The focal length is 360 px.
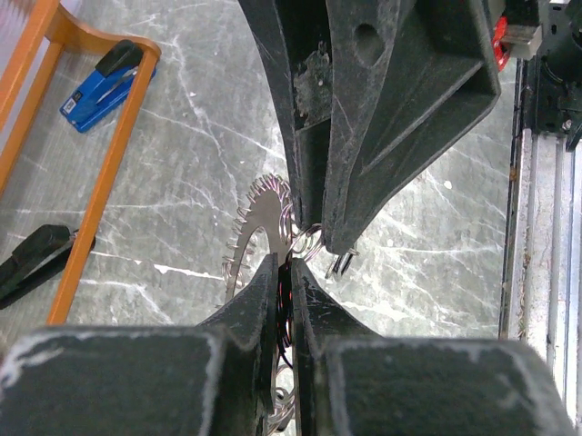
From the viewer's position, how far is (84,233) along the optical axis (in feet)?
1.553

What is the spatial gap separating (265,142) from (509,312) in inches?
14.66

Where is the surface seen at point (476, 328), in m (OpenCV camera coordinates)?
(0.214, 0.125, 0.407)

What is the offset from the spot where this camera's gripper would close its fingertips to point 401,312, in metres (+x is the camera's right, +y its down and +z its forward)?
(0.131, 0.090, 0.272)

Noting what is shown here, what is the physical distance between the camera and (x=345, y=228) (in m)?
0.125

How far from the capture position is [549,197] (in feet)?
1.423

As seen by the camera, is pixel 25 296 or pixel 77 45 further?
pixel 77 45

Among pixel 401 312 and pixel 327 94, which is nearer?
pixel 327 94

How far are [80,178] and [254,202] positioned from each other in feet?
1.358

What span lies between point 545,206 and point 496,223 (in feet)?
0.205

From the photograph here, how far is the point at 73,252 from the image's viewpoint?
18.30 inches

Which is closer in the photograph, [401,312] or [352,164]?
[352,164]

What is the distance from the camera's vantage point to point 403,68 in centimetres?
10.5

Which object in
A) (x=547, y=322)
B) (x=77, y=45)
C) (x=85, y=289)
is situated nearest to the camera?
(x=547, y=322)

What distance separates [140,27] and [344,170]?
0.622 meters

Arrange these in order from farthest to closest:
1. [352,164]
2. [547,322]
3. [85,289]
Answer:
1. [85,289]
2. [547,322]
3. [352,164]

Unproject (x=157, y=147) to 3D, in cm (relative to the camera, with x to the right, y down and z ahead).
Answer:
(-19.4, -10.7, 52.0)

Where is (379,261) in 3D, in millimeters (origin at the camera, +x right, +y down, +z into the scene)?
(110, 50, 440)

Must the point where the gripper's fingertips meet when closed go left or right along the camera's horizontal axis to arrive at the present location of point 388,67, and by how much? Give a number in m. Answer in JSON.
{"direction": "right", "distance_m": 0.027}

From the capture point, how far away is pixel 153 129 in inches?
20.82

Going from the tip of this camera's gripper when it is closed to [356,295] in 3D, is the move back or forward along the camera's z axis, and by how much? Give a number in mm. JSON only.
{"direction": "forward", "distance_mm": 283}

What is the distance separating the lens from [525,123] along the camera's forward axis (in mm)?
460

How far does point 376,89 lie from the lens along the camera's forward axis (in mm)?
89

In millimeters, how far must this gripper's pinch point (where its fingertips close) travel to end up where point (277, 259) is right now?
7

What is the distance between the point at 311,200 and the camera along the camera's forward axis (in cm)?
13.6

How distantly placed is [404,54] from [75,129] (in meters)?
0.579
